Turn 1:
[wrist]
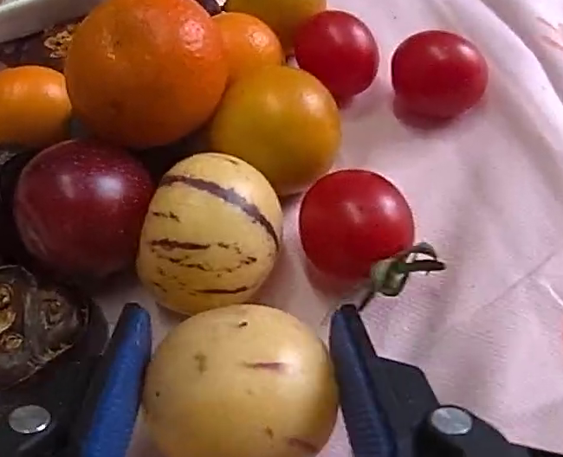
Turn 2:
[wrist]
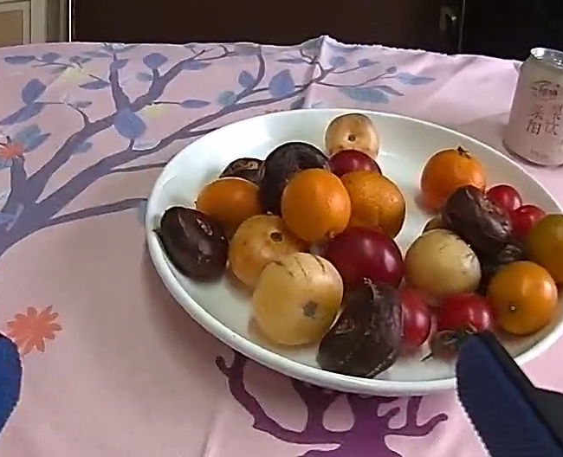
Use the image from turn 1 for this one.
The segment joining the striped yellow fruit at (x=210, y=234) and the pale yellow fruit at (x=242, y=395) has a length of 3.6 cm.
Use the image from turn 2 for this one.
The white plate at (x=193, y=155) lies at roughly 33.9 cm from the camera.
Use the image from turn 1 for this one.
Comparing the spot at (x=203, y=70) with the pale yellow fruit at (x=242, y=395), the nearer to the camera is the pale yellow fruit at (x=242, y=395).
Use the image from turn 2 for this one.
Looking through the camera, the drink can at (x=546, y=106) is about 39.0 cm away.
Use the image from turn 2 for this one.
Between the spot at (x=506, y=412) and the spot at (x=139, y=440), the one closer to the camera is the spot at (x=506, y=412).
